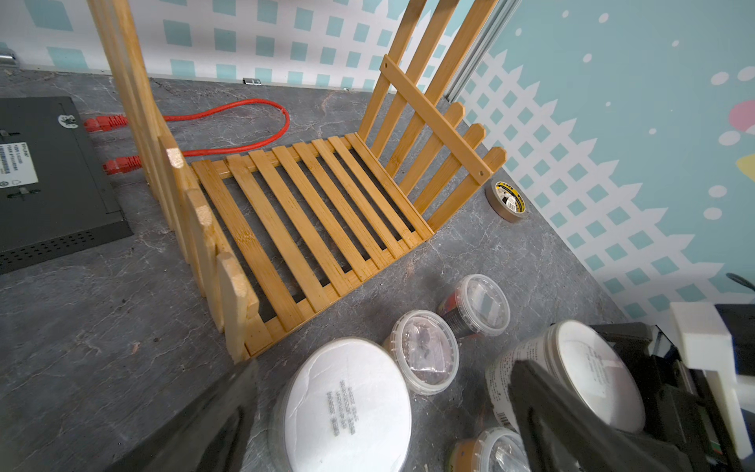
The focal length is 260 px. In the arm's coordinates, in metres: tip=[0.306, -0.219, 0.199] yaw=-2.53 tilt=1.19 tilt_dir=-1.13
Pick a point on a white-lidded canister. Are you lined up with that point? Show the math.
White-lidded canister: pixel (342, 412)
Going straight down, the gripper lands at: (324, 409)
Error right in the image ≈ 0.010 m
Error up in the image ≈ -0.001 m
Image right, in the arm's axes = (cos(yaw), sin(yaw)) = (cos(-2.53), sin(-2.53)) = (-0.819, -0.574)
Image up, in the arm's axes = (-sin(yaw), cos(yaw)) = (0.574, -0.819)
Move = error right * image right + error up * image up = 0.010 * (-0.819, -0.574) + (-0.001) * (0.574, -0.819) = (-0.009, -0.005) m
New position = tip + move = (0.306, -0.219) + (-0.009, -0.005) = (0.297, -0.224) m
Distance to move = sqrt((-0.009)^2 + (-0.005)^2) = 0.010 m
Lined up (within 0.02 m)? 0.010 < 0.02, so yes
